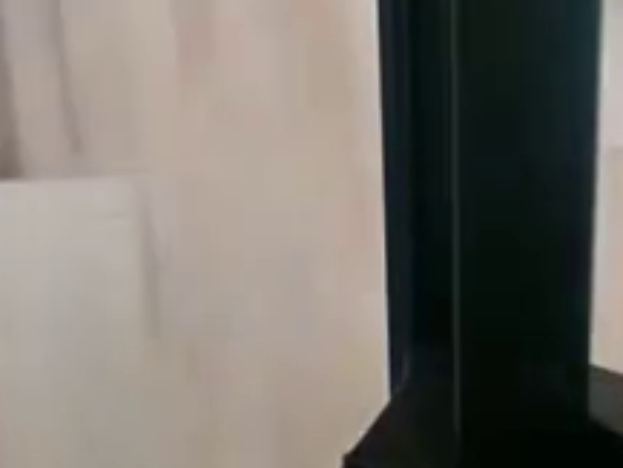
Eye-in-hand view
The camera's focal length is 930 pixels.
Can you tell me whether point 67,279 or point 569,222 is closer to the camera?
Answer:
Point 569,222
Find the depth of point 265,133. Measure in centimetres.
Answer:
22.0 cm
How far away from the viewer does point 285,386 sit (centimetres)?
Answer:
21.3 cm
